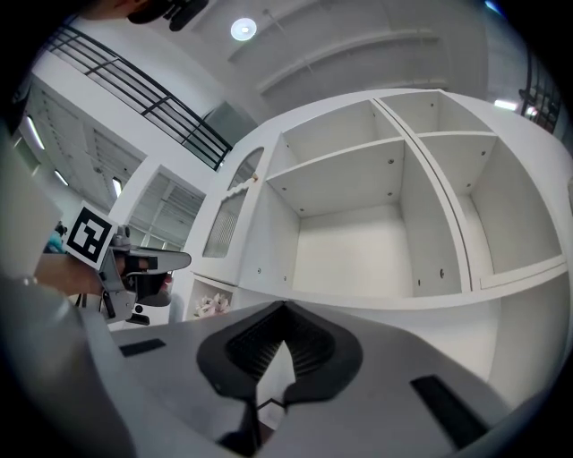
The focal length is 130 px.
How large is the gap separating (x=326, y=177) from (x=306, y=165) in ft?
0.23

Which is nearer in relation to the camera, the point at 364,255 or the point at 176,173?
the point at 364,255

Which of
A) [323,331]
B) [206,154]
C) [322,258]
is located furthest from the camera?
[206,154]

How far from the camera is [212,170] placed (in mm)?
1834

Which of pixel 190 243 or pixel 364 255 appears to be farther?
pixel 190 243

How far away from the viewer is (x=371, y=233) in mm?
397

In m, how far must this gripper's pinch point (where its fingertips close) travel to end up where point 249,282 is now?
0.23

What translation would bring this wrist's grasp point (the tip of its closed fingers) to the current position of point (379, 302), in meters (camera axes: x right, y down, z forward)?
(0.123, 0.035, 0.032)

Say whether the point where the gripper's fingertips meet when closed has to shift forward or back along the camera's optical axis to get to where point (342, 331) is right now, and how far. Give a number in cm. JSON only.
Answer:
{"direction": "back", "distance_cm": 4.9}

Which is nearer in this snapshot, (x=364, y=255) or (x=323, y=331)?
(x=323, y=331)

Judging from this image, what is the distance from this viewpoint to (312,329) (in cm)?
6.9

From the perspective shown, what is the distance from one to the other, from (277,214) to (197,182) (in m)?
1.83

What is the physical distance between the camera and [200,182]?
1.67 meters

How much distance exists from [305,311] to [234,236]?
0.31 metres

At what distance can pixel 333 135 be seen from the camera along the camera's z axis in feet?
1.62

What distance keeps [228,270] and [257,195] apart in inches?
8.54

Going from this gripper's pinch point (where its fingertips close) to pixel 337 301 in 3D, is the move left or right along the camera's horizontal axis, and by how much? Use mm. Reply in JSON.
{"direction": "right", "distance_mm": 77}

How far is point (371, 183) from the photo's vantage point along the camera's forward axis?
1.120 ft

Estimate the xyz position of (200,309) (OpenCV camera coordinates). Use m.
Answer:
(-0.262, 0.235, 0.338)

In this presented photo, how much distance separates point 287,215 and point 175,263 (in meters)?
0.38

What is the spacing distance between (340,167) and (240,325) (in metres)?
0.38

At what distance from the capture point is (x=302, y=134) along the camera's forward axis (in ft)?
1.70

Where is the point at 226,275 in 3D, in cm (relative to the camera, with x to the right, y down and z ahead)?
(-14.5, 10.2, 30.3)

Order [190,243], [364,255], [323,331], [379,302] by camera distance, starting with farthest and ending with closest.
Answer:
[190,243] → [364,255] → [379,302] → [323,331]

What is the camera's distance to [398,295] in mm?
283

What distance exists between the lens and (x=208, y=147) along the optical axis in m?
2.03

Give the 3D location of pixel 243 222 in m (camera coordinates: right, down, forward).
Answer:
(-0.113, -0.028, 0.350)
